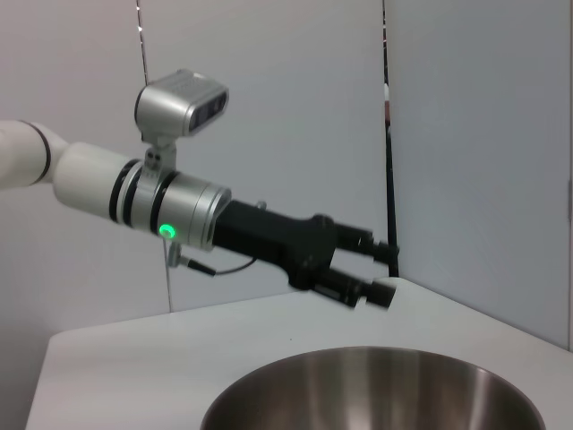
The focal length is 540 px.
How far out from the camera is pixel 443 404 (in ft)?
1.379

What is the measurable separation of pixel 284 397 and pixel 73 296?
0.487 meters

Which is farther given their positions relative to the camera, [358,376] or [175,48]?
[175,48]

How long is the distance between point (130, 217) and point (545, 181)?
0.477m

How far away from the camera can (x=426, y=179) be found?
0.876m

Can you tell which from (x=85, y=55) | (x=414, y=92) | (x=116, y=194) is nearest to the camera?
(x=116, y=194)

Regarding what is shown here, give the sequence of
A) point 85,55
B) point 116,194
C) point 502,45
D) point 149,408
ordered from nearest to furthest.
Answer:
point 116,194 < point 149,408 < point 502,45 < point 85,55

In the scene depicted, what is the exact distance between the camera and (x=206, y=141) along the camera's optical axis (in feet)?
2.791

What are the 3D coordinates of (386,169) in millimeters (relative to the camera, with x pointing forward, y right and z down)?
(967, 167, -83)

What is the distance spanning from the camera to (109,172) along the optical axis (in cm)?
44.7

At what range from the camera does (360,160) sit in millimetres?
946

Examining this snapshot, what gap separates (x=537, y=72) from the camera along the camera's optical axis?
24.96 inches

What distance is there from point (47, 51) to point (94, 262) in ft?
1.011

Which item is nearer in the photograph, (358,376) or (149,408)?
(358,376)

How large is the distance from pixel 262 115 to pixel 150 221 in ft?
1.515

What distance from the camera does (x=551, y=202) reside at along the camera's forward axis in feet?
2.105

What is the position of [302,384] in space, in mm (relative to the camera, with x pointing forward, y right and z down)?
(463, 8, 144)

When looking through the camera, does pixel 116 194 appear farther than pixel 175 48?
No

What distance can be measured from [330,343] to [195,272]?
279mm

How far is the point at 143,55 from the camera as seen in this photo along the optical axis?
794mm

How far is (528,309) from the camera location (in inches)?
27.70

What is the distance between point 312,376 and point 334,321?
33.6cm

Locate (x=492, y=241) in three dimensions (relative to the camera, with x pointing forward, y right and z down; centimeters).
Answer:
(74.9, 27.5, 3.5)
